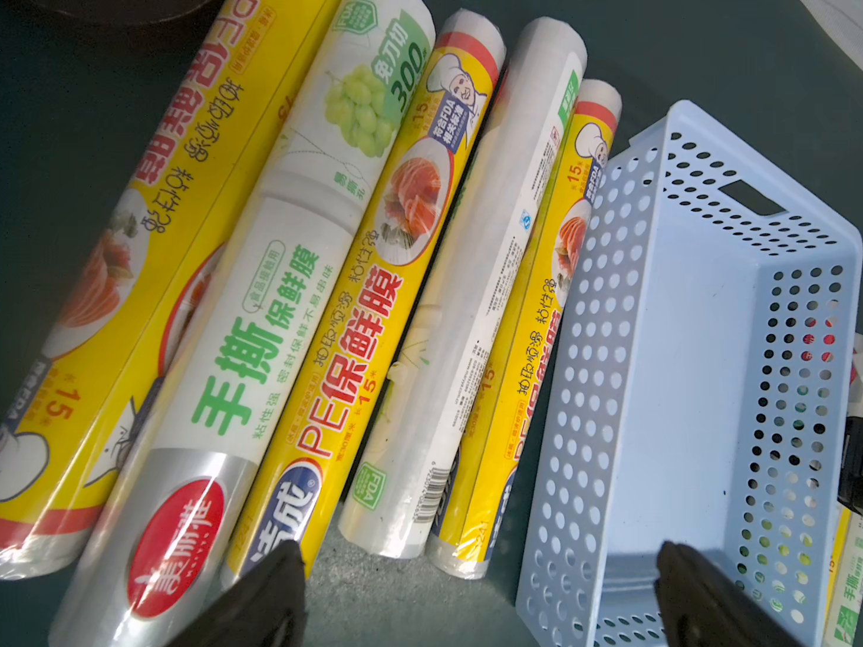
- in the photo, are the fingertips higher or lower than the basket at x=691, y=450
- The fingertips are lower in the photo.
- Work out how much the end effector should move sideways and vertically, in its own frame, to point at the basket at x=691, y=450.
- Move 7.4 inches right and 6.2 inches down.
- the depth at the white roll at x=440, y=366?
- It's about 8.3 inches away.
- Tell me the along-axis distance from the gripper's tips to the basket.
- About 8.7 inches along the axis.
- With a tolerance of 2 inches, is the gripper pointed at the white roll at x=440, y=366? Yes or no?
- yes
